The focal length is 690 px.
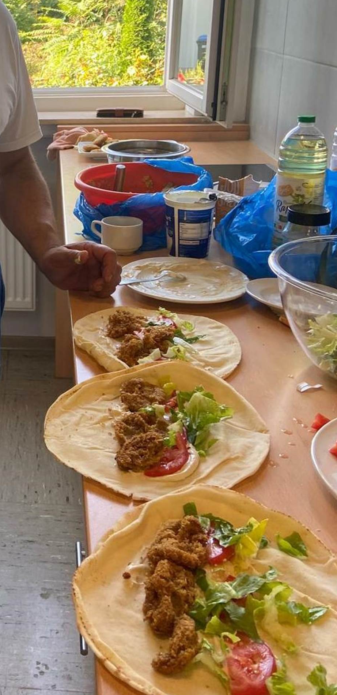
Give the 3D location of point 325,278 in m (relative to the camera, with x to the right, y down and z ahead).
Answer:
(0.30, -0.13, 1.31)

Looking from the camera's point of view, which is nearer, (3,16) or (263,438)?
(263,438)

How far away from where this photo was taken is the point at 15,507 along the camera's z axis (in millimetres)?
2161

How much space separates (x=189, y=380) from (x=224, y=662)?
521mm

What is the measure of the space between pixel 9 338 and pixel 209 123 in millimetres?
1285

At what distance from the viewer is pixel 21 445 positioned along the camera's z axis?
2475 millimetres

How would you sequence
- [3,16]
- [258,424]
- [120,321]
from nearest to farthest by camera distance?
[258,424], [120,321], [3,16]

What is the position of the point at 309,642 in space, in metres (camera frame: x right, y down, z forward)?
(0.14, 0.29, 0.67)

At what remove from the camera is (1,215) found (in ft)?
5.83

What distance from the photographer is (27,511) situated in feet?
7.02

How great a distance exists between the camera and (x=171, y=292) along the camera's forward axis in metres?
1.42

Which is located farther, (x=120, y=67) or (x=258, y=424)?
(x=120, y=67)

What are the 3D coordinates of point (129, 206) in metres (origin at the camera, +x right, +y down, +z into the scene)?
(-0.09, -0.34, 1.65)

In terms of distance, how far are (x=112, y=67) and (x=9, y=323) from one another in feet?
4.03

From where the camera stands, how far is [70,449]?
937mm

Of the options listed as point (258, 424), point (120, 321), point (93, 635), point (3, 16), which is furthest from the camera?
point (3, 16)

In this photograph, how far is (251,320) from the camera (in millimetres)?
1352

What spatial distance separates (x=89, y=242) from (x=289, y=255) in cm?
43

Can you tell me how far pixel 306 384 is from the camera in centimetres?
112

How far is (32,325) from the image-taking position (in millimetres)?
3105

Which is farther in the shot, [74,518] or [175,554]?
[74,518]

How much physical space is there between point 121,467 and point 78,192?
1268 mm

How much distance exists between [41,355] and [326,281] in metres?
1.99
